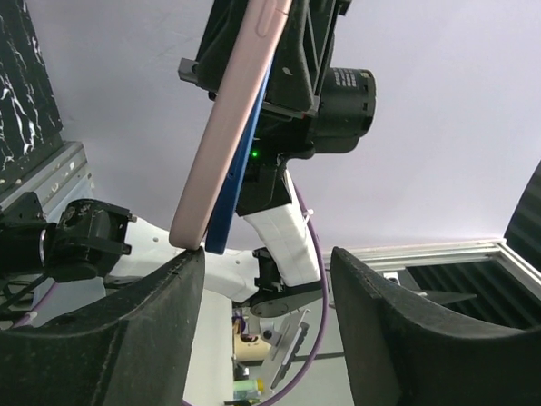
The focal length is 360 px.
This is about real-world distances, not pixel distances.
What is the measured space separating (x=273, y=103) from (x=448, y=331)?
5.76 inches

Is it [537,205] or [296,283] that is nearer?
[296,283]

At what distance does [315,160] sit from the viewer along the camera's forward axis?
70.1 centimetres

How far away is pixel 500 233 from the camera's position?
83.6cm

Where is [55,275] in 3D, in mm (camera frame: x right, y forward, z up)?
(-242, 395, -82)

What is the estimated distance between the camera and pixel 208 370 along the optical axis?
2.41 m

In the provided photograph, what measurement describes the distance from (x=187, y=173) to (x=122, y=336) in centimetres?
65.8

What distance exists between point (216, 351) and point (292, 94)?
8.748ft

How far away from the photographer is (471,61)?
2.028 ft

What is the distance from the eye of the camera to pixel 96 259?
39.2 cm

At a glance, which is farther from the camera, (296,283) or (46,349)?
(296,283)

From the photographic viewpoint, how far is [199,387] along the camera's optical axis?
2.30m

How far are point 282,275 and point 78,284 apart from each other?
383mm

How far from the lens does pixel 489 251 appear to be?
826 millimetres

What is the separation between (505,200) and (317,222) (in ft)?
1.39

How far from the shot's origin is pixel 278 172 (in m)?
0.32

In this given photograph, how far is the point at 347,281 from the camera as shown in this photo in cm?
11.7

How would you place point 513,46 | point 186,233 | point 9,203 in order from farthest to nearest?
point 513,46 > point 9,203 > point 186,233

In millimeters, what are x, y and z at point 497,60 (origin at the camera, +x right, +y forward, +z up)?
(398, 620, 249)

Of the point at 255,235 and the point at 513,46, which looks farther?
the point at 255,235

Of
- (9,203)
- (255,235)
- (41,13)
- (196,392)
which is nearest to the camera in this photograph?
(9,203)

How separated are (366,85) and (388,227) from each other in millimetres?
573

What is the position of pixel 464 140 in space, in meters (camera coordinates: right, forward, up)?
(0.382, 0.698, 0.123)
